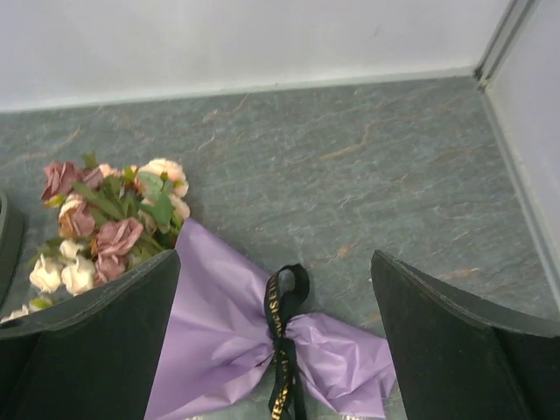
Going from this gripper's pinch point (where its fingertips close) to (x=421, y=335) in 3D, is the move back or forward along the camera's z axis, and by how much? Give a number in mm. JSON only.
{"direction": "back", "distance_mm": 50}

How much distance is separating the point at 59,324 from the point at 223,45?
2.054 feet

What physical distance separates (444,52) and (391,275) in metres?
0.649

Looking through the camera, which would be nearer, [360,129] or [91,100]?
[360,129]

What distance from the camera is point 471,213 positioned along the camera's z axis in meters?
0.507

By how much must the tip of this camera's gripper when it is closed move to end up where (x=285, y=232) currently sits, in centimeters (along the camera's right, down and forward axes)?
(1.3, 1.2, 37.6)

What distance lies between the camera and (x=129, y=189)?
48.0cm

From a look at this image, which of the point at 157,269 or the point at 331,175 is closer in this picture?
the point at 157,269

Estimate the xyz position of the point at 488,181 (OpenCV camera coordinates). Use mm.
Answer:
(328, -46, 528)

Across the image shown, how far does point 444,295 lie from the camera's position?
0.303 feet

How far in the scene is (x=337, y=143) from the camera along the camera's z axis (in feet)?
1.933

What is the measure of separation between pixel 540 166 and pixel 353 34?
1.213 ft

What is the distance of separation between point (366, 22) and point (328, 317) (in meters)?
0.483

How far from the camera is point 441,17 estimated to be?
0.567 meters

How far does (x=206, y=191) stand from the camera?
57.3 centimetres

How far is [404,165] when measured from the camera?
556 mm

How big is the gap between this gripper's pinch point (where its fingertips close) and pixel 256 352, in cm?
29.7

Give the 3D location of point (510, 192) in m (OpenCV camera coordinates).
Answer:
(0.353, -0.027, 0.515)

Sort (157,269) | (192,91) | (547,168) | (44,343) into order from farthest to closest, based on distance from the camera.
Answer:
(192,91)
(547,168)
(157,269)
(44,343)

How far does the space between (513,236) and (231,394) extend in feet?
1.436

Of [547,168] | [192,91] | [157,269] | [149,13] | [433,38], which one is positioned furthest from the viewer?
[192,91]

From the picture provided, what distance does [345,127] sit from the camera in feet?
1.983

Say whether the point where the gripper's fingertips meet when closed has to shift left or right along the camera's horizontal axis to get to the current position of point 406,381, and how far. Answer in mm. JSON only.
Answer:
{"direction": "right", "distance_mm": 44}

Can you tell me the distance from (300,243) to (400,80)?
0.376 meters

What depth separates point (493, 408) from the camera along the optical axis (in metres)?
0.069

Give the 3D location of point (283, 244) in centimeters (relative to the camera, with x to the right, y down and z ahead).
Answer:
(0.7, 5.1, 51.6)

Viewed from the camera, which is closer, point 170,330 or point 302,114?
point 170,330
